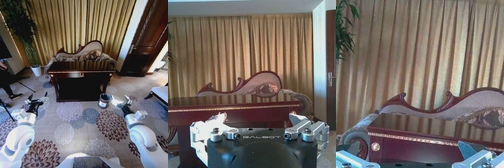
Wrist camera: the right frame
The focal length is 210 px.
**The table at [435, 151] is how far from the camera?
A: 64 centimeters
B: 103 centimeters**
B

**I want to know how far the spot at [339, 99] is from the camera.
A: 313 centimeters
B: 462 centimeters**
A

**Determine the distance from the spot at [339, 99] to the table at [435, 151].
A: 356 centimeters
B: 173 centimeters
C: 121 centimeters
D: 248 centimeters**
D

